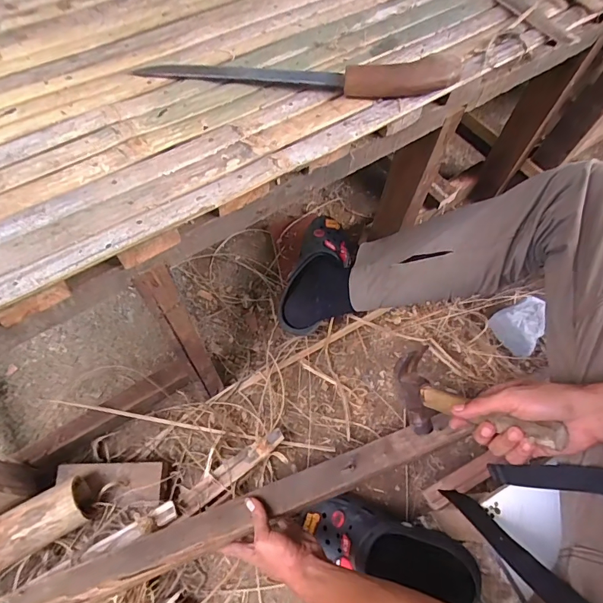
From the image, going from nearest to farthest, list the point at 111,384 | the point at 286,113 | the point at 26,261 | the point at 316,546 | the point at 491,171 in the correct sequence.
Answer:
the point at 26,261 < the point at 286,113 < the point at 316,546 < the point at 111,384 < the point at 491,171

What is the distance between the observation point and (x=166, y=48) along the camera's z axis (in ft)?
1.64

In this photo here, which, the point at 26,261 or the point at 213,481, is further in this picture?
the point at 213,481

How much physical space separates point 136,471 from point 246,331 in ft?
1.02

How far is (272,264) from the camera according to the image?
879 mm

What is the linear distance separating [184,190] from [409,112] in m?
0.26

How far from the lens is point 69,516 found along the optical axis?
557 mm

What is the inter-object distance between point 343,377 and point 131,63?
56.9cm

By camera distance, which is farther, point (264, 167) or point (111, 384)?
point (111, 384)

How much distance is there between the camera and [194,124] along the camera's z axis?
0.43 m

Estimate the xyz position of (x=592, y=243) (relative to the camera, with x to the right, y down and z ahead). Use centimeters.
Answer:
(33.5, -6.7, 47.8)

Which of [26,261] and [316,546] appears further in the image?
[316,546]

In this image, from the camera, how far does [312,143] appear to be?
42.2 cm

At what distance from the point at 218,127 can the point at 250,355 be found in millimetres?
469

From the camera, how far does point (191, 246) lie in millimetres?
416

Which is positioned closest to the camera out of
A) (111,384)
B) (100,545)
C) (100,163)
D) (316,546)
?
(100,163)

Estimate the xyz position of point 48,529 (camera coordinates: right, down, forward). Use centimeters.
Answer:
(-33.4, 30.0, 55.0)

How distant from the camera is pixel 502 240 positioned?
559 millimetres

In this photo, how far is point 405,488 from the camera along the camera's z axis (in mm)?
687

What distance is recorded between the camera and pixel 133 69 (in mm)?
477

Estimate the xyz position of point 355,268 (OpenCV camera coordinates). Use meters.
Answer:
(0.088, -0.053, 0.671)

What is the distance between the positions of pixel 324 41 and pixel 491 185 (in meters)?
0.58

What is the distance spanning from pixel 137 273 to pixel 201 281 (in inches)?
18.81
